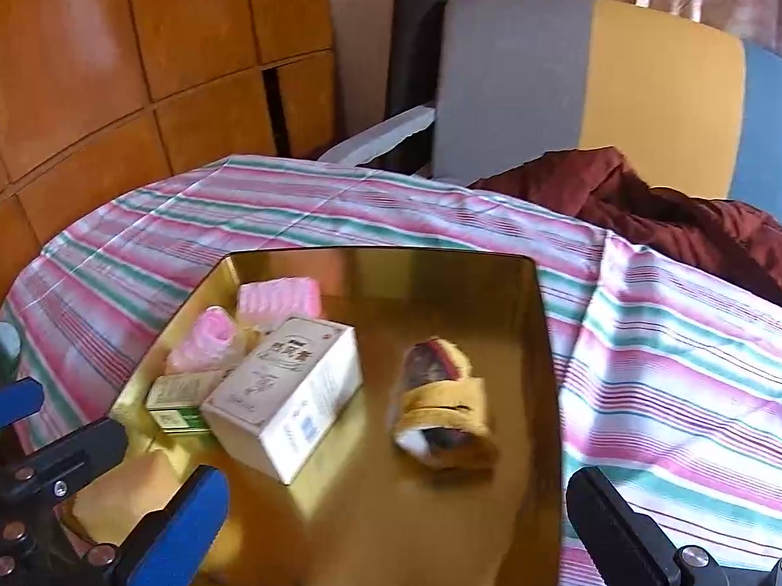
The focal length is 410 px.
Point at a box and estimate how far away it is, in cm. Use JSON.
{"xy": [275, 407], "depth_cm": 21.5}
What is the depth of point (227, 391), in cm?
22.6
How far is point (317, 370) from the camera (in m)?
0.238
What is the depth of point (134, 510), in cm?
17.1
